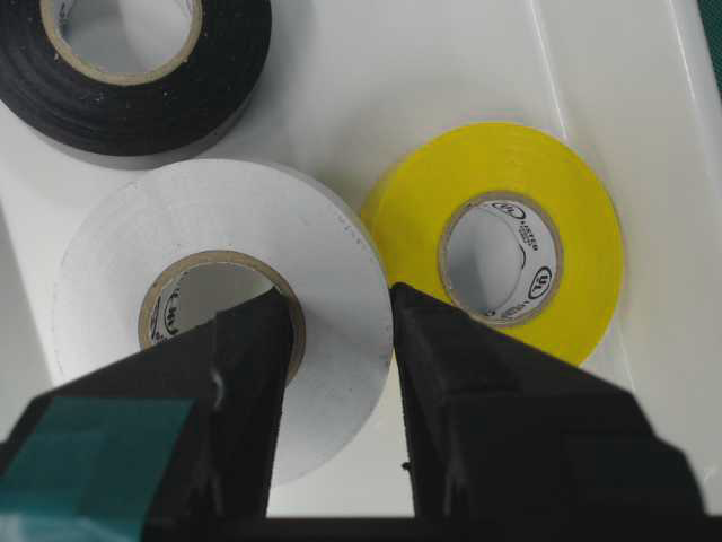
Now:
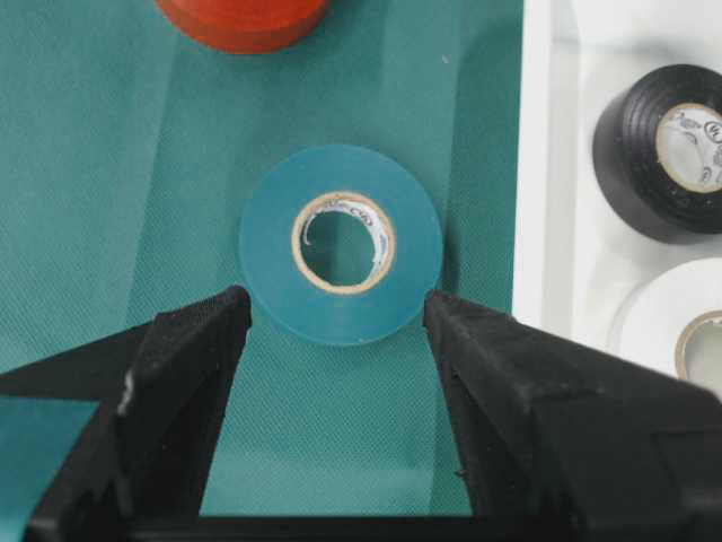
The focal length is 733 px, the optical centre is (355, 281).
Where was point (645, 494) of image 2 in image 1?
on the gripper
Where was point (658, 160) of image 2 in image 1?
[55, 56]
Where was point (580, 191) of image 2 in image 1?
out of view
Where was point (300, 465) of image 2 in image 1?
out of view
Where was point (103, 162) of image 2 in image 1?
out of view
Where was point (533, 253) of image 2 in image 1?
out of view
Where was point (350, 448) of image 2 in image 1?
out of view
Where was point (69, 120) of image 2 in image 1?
out of view
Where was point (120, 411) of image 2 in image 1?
on the gripper
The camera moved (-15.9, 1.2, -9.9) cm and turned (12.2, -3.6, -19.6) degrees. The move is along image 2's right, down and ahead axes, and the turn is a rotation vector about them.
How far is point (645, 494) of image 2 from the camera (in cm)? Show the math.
Same point in image 1: it moves with the camera, so can't triangulate
Depth ≈ 7.9 cm
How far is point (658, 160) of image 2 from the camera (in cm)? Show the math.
Same point in image 1: (55, 56)
Lens distortion: small
Without the rotation = (55, 56) rotated by (-12.2, 3.6, 19.6) degrees = (181, 146)
Disparity in x = 181 − 658 = -477 px
Pixels from centre = 181 − 355 = -174 px
Depth = (focal length × move right − pixels from centre × move ahead) ÷ disparity = (733 × (-15.9) − (-174) × (-9.9)) ÷ (-477) = (-11654.7 − 1722.6) ÷ (-477) = -13377.3 ÷ (-477) = 28.0 cm
